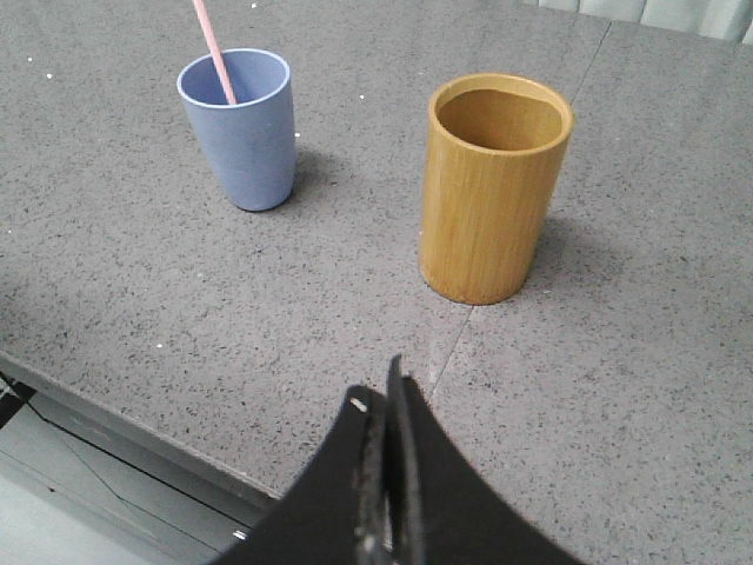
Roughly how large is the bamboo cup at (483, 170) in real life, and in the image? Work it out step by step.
Actual size: about 14.7 cm
Opposite edges: (445, 295), (513, 76)
Size in pixels = sqrt((513 - 445)^2 + (295 - 76)^2) = 229 px
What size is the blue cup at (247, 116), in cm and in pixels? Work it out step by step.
Actual size: about 11.8 cm
Opposite edges: (223, 52), (281, 202)
Size in pixels = sqrt((281 - 223)^2 + (202 - 52)^2) = 161 px
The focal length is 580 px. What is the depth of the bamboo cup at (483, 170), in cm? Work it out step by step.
Distance = focal length * actual size / size in pixels = 580 * 14.7 / 229 = 37.2 cm
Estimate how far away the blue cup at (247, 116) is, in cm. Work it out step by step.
Distance = focal length * actual size / size in pixels = 580 * 11.8 / 161 = 42.5 cm
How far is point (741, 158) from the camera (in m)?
0.51
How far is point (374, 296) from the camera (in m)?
0.41
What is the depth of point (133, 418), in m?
0.35
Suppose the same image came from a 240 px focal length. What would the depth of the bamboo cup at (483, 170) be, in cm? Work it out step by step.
Distance = focal length * actual size / size in pixels = 240 * 14.7 / 229 = 15.4 cm
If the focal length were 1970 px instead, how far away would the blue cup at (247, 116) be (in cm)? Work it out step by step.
Distance = focal length * actual size / size in pixels = 1970 * 11.8 / 161 = 144.4 cm
